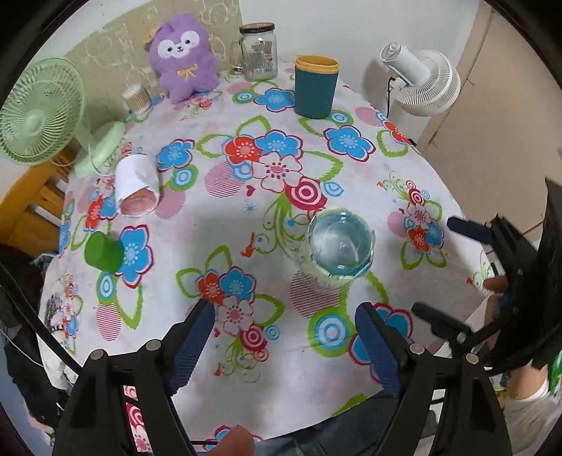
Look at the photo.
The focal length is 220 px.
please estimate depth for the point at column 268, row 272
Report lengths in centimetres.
~24.4 centimetres
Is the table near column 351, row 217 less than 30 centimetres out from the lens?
Yes
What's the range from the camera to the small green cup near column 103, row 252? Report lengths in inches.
~8.4 inches
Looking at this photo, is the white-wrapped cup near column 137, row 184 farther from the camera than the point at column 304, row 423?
Yes
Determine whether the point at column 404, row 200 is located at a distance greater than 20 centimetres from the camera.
Yes
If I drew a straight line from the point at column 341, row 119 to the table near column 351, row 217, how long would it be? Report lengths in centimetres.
~25.5 centimetres
